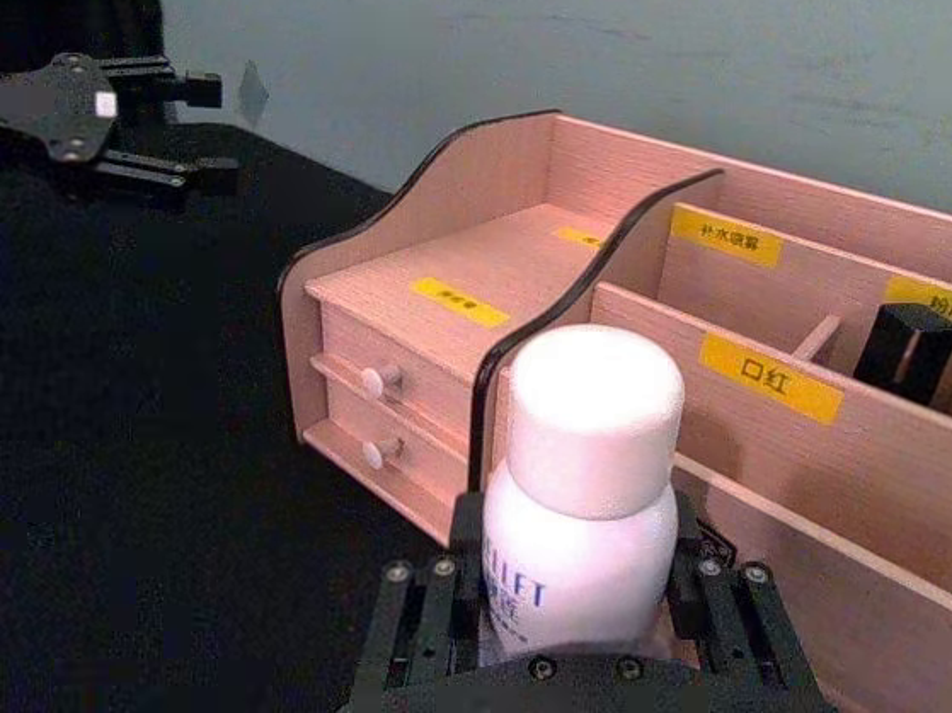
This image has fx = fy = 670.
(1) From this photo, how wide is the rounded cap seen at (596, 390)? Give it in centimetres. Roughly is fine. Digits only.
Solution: 3
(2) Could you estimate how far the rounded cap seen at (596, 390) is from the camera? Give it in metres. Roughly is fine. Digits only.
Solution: 0.12
